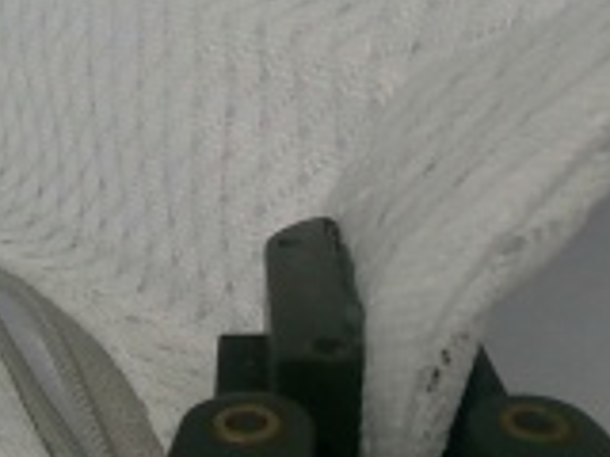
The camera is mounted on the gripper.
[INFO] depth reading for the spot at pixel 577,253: 5 in
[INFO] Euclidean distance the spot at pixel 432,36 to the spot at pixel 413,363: 3 in
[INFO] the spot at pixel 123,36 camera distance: 7 in
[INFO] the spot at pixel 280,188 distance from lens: 6 in
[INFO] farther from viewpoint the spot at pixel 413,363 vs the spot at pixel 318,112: the spot at pixel 318,112
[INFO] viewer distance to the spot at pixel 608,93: 4 in
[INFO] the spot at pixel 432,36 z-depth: 6 in
